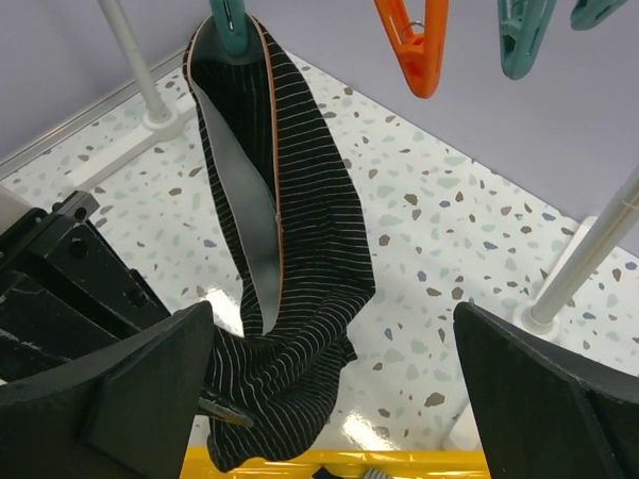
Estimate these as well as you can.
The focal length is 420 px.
For the part of the yellow tray at <454, 478> to be kept by the crop, which half of the frame should be trimmed off, left or right? left
Relative to the yellow tray at <454, 478>, is the camera's pointing error a rightward one? no
